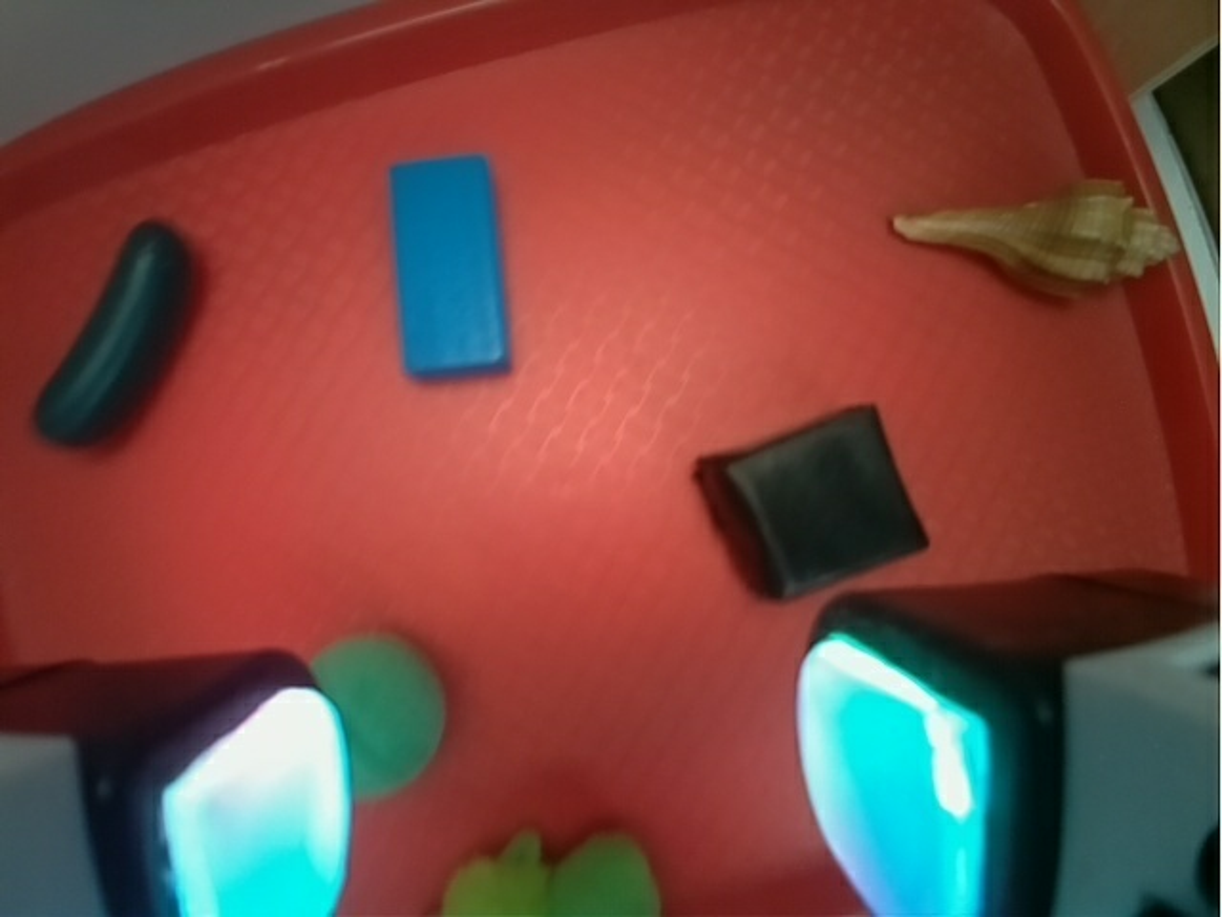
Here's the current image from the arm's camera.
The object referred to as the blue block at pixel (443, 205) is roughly 6 cm long.
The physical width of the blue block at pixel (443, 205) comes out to 3 cm.
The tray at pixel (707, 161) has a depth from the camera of 19 cm.
